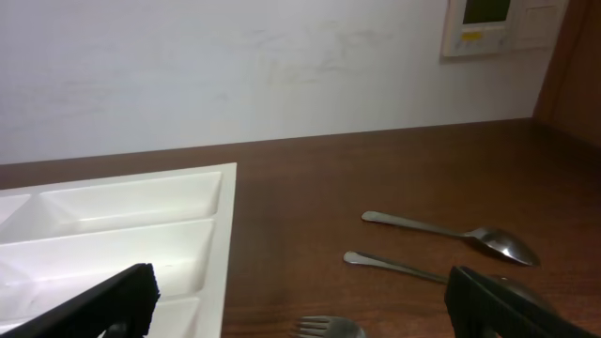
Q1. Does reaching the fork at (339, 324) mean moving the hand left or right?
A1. From what I can see, right.

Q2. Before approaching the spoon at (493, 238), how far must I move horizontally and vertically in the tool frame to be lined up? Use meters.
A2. It's 0.207 m right and 0.130 m down in the gripper's frame.

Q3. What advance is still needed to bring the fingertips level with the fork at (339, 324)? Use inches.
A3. Around 4.2 in to go.

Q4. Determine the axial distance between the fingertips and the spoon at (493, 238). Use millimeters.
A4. 191 mm from the fingertips.

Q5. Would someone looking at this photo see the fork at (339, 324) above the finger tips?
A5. No.

